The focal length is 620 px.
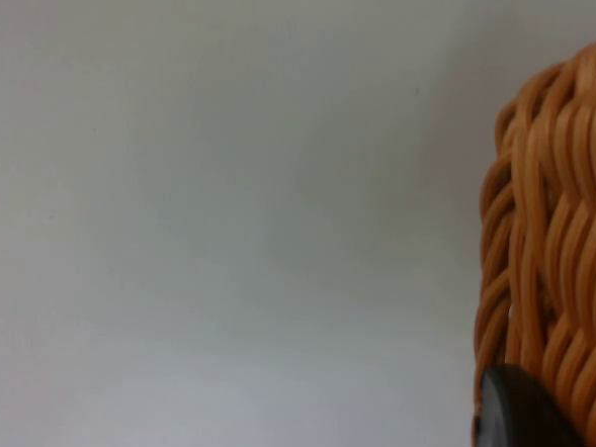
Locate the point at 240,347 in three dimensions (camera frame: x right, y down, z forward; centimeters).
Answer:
(-2.5, 5.4, 26.8)

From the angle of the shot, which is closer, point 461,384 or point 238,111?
point 238,111

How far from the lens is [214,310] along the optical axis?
0.862ft

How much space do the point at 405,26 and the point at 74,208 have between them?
16.8cm

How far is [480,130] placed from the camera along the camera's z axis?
311mm

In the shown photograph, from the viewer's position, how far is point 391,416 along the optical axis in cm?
30.2

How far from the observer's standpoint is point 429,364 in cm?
30.9

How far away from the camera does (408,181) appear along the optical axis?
0.297 m

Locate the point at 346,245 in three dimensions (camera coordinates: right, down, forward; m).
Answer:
(0.022, 0.010, 0.286)

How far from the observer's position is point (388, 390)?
0.986ft

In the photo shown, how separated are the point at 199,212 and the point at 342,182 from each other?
0.068 metres

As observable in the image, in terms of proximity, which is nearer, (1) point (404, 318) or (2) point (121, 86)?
(2) point (121, 86)

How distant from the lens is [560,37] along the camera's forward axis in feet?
1.002

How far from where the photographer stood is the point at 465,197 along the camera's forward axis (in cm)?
31.1

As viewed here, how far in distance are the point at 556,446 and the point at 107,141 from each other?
191mm

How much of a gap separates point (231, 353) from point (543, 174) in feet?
0.567

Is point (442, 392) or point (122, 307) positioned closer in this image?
point (122, 307)
